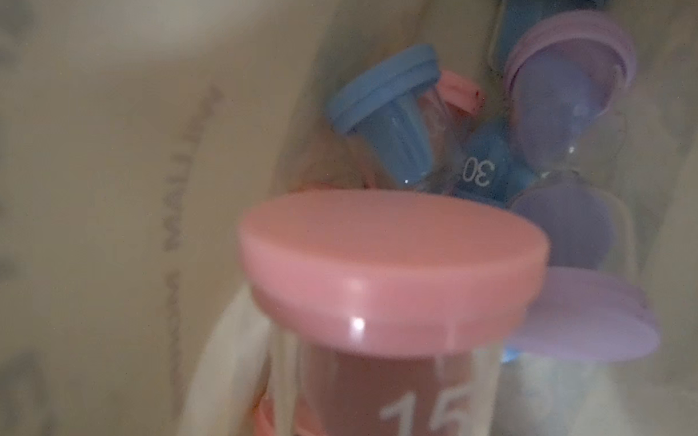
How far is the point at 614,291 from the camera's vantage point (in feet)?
0.26

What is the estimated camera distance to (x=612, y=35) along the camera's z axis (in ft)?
0.35

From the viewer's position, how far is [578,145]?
0.12 metres

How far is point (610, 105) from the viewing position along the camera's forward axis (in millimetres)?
113

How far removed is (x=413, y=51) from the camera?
0.368 ft

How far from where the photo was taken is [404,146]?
0.12 meters

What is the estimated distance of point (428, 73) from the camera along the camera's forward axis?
113 mm

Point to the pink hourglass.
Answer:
(392,276)

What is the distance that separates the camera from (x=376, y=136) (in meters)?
0.12
